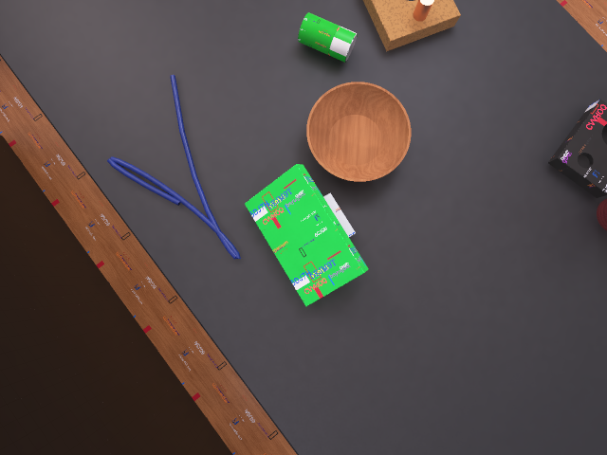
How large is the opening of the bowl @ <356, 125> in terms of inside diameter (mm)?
108
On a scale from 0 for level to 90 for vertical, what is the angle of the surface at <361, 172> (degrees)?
46
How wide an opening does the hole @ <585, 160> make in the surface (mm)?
18
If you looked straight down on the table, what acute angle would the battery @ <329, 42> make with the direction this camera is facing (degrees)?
66
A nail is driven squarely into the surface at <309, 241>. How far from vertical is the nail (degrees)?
26
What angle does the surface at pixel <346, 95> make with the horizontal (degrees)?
51
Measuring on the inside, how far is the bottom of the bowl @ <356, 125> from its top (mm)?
27
